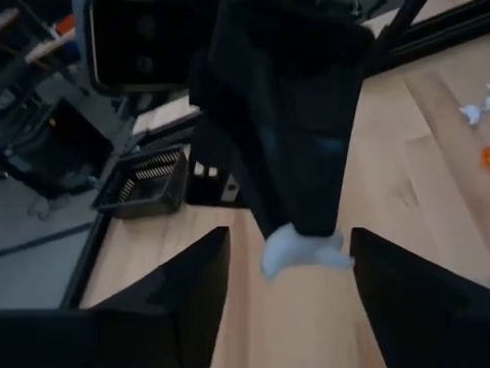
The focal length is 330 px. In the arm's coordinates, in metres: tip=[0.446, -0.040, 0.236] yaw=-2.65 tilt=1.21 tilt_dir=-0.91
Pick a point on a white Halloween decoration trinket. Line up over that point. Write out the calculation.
White Halloween decoration trinket: at (302, 251)
Spot straight below the gripper: (298, 244)
Offset right in the image ≈ 0.004 m
Offset up in the image ≈ -0.010 m
Image right, in the arm's axes = (cos(yaw), sin(yaw)) = (cos(-2.65), sin(-2.65)) = (-0.882, -0.472)
Image up, in the arm's axes = (-sin(yaw), cos(yaw)) = (0.472, -0.882)
Move = offset right × image right + offset up × image up = 0.004 × (-0.882, -0.472) + (-0.010) × (0.472, -0.882) = (-0.008, 0.007) m
Goal = tip + move = (0.446, -0.040) + (-0.008, 0.007) = (0.438, -0.033) m
Length of the move = √((-0.008)² + 0.007²) = 0.011 m
Lined up to begin with (within 0.02 m)? 0.011 < 0.02, so yes
